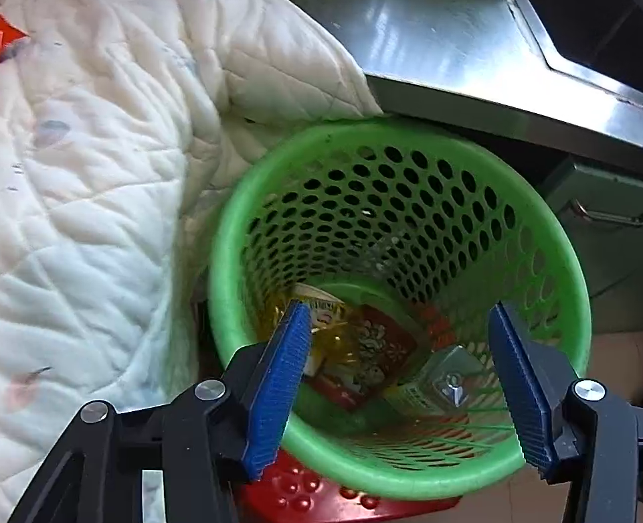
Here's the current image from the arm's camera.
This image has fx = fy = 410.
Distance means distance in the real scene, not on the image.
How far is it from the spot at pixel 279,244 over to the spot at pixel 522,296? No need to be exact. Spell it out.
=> eight inches
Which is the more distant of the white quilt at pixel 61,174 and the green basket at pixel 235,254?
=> the green basket
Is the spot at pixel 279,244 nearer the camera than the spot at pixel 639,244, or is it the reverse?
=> the spot at pixel 279,244
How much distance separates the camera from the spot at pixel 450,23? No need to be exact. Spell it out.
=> eleven inches
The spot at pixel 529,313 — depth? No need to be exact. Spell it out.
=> twelve inches
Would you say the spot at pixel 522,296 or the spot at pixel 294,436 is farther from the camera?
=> the spot at pixel 522,296
